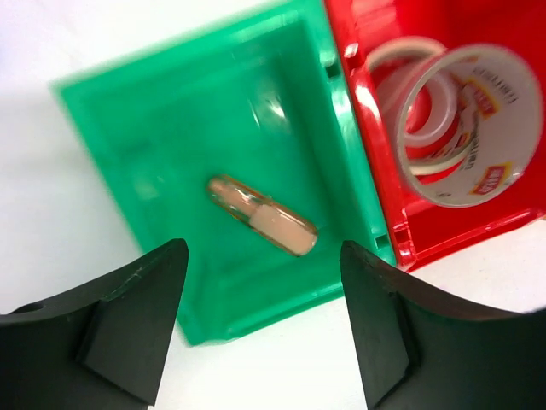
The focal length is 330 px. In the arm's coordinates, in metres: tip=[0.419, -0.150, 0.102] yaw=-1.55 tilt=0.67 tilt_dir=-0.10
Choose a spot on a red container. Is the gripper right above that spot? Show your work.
Red container: pixel (427, 231)
Where the gripper would land: (255, 209)
Error right in the image ≈ 0.117 m
Error up in the image ≈ -0.015 m
Image right, in the arm's axes = (cos(yaw), sin(yaw)) = (cos(-1.55), sin(-1.55)) = (0.021, -1.000)
Image up, in the arm's axes = (-sin(yaw), cos(yaw)) = (1.000, 0.021)
Move = error right × image right + error up × image up = 0.117 × (0.021, -1.000) + (-0.015) × (1.000, 0.021) = (-0.013, -0.117) m
Target = tip + move = (0.419, -0.150) + (-0.013, -0.117) = (0.406, -0.267) m
Distance to move = √((-0.013)² + (-0.117)²) = 0.118 m
Lined up (within 0.02 m)? 0.118 ≥ 0.02, so no
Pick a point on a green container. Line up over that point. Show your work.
Green container: pixel (245, 102)
Where the gripper would land: (255, 209)
Error right in the image ≈ -0.006 m
Error up in the image ≈ 0.070 m
Image right, in the arm's axes = (cos(yaw), sin(yaw)) = (cos(-1.55), sin(-1.55)) = (0.021, -1.000)
Image up, in the arm's axes = (-sin(yaw), cos(yaw)) = (1.000, 0.021)
Move = error right × image right + error up × image up = -0.006 × (0.021, -1.000) + 0.070 × (1.000, 0.021) = (0.070, 0.007) m
Target = tip + move = (0.419, -0.150) + (0.070, 0.007) = (0.489, -0.143) m
Distance to move = √(0.070² + 0.007²) = 0.070 m
Lined up already (within 0.02 m)? 0.070 ≥ 0.02, so no
